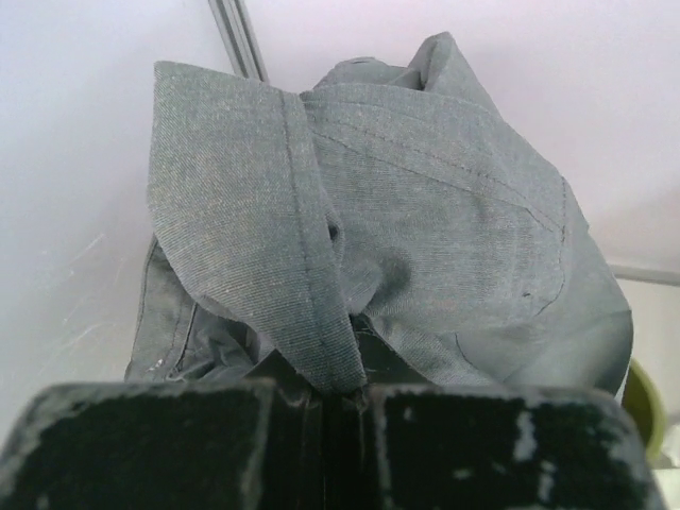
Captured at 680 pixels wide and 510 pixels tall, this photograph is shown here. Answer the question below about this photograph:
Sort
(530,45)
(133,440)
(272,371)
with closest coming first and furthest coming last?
(133,440)
(272,371)
(530,45)

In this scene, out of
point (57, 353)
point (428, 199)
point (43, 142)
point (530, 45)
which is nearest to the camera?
point (428, 199)

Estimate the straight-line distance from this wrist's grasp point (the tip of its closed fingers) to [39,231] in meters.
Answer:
0.325

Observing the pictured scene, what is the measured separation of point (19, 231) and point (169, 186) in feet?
1.068

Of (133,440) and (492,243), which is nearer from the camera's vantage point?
(133,440)

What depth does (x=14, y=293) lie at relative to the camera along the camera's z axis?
335mm

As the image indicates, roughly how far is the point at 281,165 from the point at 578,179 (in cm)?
59.7

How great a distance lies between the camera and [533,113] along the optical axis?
517mm

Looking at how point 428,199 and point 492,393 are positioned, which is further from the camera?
point 428,199

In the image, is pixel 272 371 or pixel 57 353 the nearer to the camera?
pixel 272 371

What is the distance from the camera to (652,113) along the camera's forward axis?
476mm

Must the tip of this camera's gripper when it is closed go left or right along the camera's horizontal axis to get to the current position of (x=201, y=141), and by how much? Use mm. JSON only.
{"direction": "left", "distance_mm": 30}

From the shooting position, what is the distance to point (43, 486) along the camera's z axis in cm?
3.0

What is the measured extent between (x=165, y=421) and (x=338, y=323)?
0.053 metres

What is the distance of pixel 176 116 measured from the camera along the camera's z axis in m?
0.097

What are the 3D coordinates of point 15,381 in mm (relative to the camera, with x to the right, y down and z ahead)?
(-278, 107, 347)

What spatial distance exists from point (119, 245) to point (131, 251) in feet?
0.054

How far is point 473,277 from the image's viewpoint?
0.486 ft

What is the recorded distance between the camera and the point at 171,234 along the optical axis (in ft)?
0.304

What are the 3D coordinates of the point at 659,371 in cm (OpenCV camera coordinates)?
(43.6, 15.9, 56.4)

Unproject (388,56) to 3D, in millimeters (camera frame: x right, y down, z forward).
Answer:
(57, -249, 515)

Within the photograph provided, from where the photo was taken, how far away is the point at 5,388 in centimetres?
34.0

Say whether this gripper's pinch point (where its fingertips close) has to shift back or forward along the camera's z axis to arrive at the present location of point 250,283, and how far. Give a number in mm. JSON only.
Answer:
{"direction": "back", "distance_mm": 64}

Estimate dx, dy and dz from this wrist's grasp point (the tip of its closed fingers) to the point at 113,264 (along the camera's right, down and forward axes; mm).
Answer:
(-234, -10, 273)

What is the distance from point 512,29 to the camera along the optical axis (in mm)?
449
